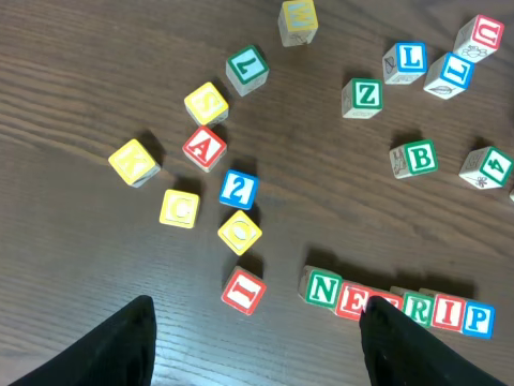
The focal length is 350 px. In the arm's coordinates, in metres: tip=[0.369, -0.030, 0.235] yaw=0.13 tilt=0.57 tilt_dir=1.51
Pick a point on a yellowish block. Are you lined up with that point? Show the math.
Yellowish block: at (136, 166)
Spot straight below the gripper: (225, 254)
Offset right in the image ≈ -0.079 m
Offset up in the image ≈ 0.079 m
Image right, in the arm's axes = (cos(yaw), sin(yaw)) = (cos(0.13), sin(0.13)) = (0.992, 0.130)
Image up, in the arm's axes = (-sin(yaw), cos(yaw)) = (-0.130, 0.992)
Move = offset right · image right + offset up · image up = -0.079 · (0.992, 0.130) + 0.079 · (-0.130, 0.992) = (-0.089, 0.068) m
Target = tip + move = (0.369, -0.030) + (-0.089, 0.068) = (0.280, 0.038) m
Length of the move = √((-0.089)² + 0.068²) = 0.112 m
Lined up (within 0.02 m)? 0.112 ≥ 0.02, so no
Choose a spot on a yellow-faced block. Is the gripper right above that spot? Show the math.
Yellow-faced block: at (240, 234)
Spot straight below the gripper: (225, 254)
Offset right in the image ≈ 0.012 m
Offset up in the image ≈ 0.021 m
Image right, in the arm's axes = (cos(yaw), sin(yaw)) = (cos(0.13), sin(0.13)) = (0.992, 0.130)
Image up, in the arm's axes = (-sin(yaw), cos(yaw)) = (-0.130, 0.992)
Move = offset right · image right + offset up · image up = 0.012 · (0.992, 0.130) + 0.021 · (-0.130, 0.992) = (0.009, 0.022) m
Target = tip + move = (0.369, -0.030) + (0.009, 0.022) = (0.378, -0.008) m
Length of the move = √(0.009² + 0.022²) = 0.024 m
Lined up (within 0.02 m)? 0.024 ≥ 0.02, so no
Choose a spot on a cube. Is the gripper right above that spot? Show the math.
Cube: at (487, 165)
Spot straight below the gripper: (225, 254)
Offset right in the image ≈ 0.251 m
Offset up in the image ≈ 0.087 m
Image right, in the arm's axes = (cos(yaw), sin(yaw)) = (cos(0.13), sin(0.13)) = (0.992, 0.130)
Image up, in the arm's axes = (-sin(yaw), cos(yaw)) = (-0.130, 0.992)
Move = offset right · image right + offset up · image up = 0.251 · (0.992, 0.130) + 0.087 · (-0.130, 0.992) = (0.238, 0.119) m
Target = tip + move = (0.369, -0.030) + (0.238, 0.119) = (0.607, 0.089) m
Length of the move = √(0.238² + 0.119²) = 0.266 m
Lined up (within 0.02 m)? 0.266 ≥ 0.02, so no
